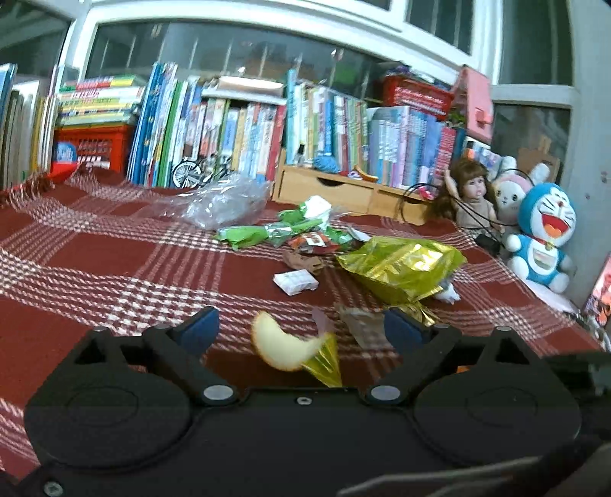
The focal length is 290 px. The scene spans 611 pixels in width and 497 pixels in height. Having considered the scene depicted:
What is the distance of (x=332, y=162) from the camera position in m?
0.677

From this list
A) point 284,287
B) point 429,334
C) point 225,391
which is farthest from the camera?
point 284,287

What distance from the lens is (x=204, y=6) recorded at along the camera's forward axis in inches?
23.90

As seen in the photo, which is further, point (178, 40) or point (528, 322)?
point (178, 40)

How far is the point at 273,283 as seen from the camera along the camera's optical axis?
0.290 meters

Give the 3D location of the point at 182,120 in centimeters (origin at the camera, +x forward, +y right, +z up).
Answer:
(57.8, -28.2, 28.1)

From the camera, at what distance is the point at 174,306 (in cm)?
21.7

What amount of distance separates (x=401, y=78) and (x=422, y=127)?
0.504 ft

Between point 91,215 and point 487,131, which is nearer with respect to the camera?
point 91,215

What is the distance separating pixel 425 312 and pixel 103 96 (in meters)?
0.745

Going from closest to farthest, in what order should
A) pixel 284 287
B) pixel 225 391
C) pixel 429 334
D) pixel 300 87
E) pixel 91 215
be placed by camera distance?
pixel 225 391
pixel 429 334
pixel 284 287
pixel 91 215
pixel 300 87

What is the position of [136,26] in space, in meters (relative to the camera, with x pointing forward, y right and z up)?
(0.631, -0.569, 0.728)

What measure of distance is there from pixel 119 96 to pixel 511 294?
889 mm

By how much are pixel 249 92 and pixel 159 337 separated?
64.7cm

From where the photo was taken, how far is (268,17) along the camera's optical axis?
2.155 feet

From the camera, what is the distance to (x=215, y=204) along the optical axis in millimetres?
354

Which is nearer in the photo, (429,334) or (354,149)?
(429,334)

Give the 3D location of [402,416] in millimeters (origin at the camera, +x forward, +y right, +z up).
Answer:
(48, 20, -36)

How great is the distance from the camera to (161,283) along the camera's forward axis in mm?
241

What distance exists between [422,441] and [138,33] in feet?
3.714

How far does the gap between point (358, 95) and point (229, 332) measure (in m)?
0.926

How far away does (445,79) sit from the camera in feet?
2.607

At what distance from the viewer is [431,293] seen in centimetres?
29.5
